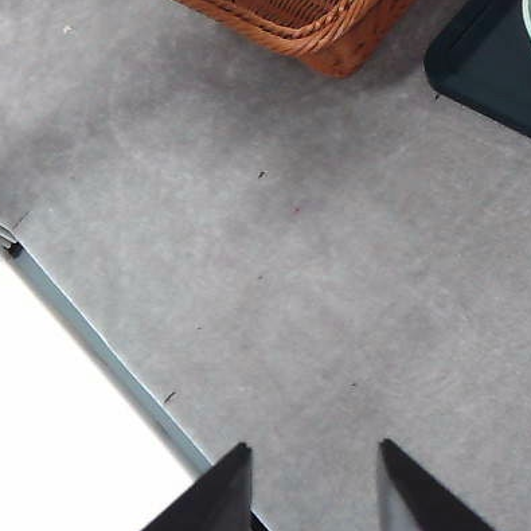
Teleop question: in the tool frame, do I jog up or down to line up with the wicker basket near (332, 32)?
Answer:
up
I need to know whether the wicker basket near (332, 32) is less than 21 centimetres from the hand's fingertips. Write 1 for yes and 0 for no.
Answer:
0
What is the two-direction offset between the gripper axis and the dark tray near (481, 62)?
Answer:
10.3 centimetres to the right, 8.2 centimetres up
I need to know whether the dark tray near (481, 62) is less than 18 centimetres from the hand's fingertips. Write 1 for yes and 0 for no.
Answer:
0
